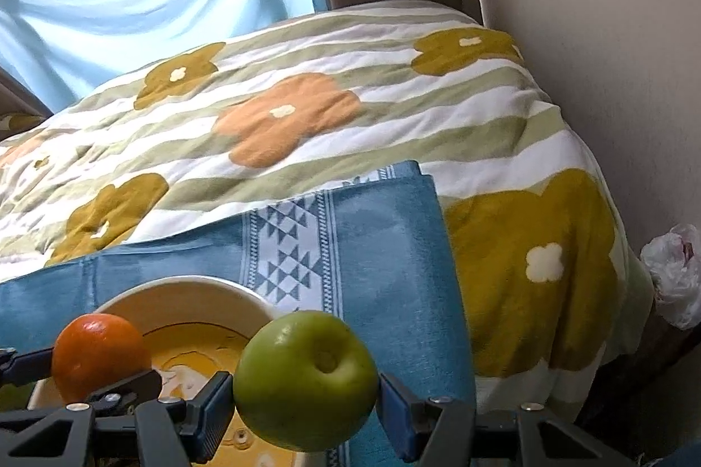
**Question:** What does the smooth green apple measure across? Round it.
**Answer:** 5cm

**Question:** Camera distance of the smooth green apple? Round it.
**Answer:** 12cm

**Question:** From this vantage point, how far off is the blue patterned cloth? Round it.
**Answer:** 27cm

